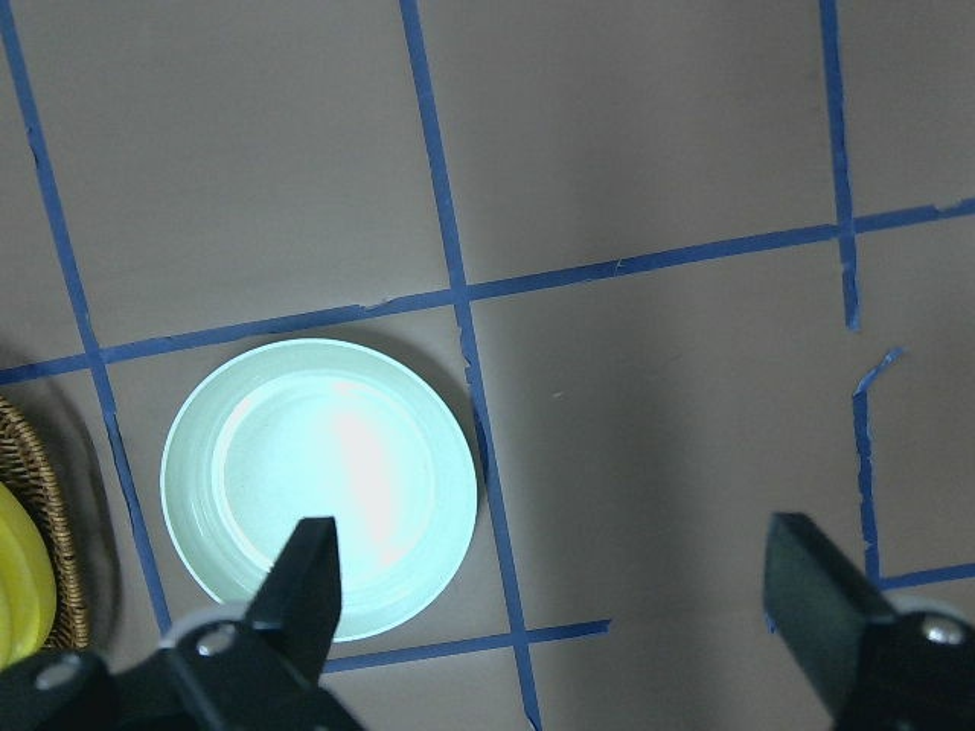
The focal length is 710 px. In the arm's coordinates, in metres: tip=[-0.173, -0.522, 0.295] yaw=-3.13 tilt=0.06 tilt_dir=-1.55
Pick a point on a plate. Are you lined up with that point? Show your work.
Plate: at (306, 427)
Where the gripper would land: (529, 356)
Gap right in the image ≈ -0.143 m
Gap up in the image ≈ -0.043 m
Image right, in the arm's axes = (cos(yaw), sin(yaw)) = (cos(-3.13), sin(-3.13)) = (-1.000, -0.012)
Image up, in the arm's axes = (-sin(yaw), cos(yaw)) = (0.012, -1.000)
Move = gap right · image right + gap up · image up = -0.143 · (-1.000, -0.012) + (-0.043) · (0.012, -1.000) = (0.142, 0.045) m
New position = tip + move = (-0.173, -0.522) + (0.142, 0.045) = (-0.031, -0.477) m
Distance to move = √(0.142² + 0.045²) = 0.149 m
Lined up (within 0.02 m)? 0.149 ≥ 0.02, so no
